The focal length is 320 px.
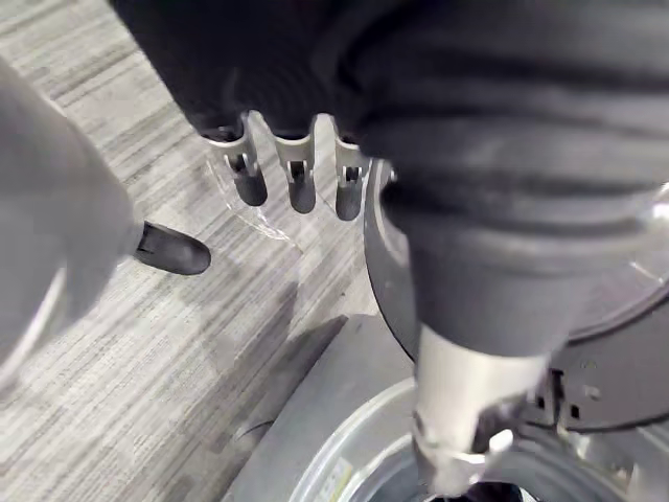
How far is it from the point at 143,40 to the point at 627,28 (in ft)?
0.287

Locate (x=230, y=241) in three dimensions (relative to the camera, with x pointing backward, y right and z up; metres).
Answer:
(-0.602, -0.213, 0.039)

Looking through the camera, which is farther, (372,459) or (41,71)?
(41,71)

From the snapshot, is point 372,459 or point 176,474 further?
point 176,474

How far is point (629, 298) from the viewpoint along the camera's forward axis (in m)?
0.217

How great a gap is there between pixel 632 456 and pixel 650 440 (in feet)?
0.057

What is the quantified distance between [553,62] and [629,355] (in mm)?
258

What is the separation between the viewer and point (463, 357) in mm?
80

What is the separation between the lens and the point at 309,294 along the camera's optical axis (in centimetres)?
68.0

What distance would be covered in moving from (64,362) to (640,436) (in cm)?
68.9

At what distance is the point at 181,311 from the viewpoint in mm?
557

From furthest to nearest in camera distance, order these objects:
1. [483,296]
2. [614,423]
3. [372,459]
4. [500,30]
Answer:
[372,459]
[614,423]
[483,296]
[500,30]

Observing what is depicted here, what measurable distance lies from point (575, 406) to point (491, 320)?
0.253 m

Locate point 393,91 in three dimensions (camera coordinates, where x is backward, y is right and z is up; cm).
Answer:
(-5.4, 0.9, 2.9)

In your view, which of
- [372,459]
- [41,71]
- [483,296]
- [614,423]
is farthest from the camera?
[41,71]

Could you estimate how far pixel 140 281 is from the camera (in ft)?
1.735

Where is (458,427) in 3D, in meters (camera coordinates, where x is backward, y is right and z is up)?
(-0.072, 0.026, -0.037)

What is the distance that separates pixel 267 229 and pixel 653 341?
1.884ft

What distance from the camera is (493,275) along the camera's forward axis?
0.064 meters

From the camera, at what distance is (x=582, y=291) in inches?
2.63

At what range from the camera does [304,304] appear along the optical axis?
0.673 metres

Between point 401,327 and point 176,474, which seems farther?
point 176,474

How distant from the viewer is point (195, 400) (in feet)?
1.850
